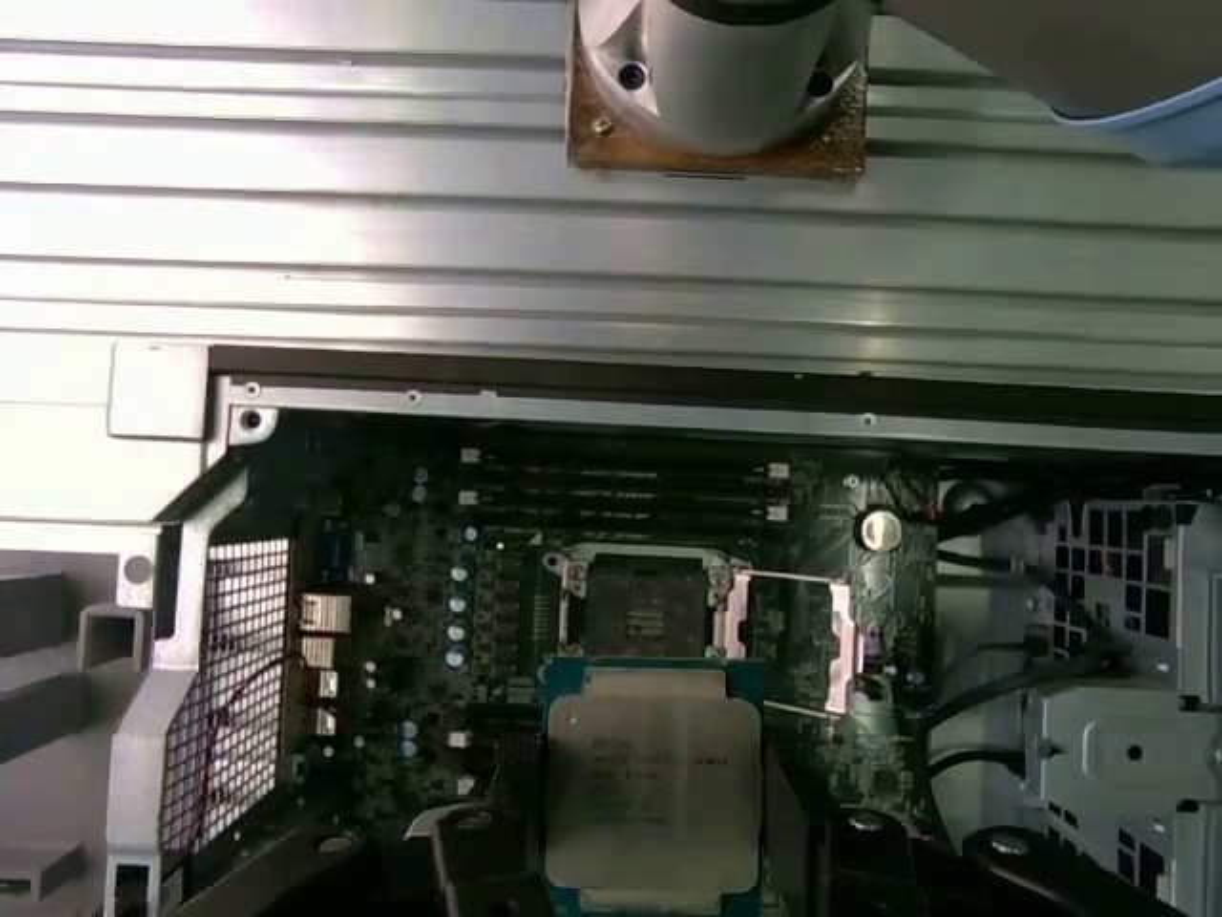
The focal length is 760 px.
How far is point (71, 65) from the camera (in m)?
0.413
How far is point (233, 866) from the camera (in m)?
0.287
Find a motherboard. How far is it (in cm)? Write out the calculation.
Pixel: (482, 553)
Endpoints: (302, 621), (932, 621)
Span in the image = 932 - 302 = 630 px
Physical span ≈ 30.1 cm
Depth = focal length * physical span / span in the image = 760 * 30.1 / 630 = 36.3 cm
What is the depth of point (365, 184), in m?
0.408
